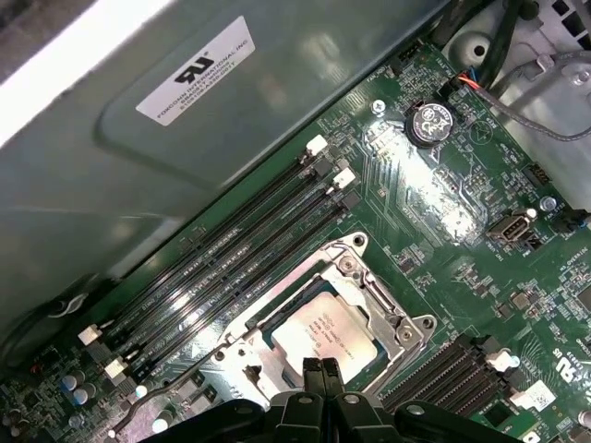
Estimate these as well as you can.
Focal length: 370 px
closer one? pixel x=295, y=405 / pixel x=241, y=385 pixel x=295, y=405
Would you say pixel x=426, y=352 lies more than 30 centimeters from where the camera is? no
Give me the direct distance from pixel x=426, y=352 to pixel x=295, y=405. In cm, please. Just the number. 10.7
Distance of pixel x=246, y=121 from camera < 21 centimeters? yes
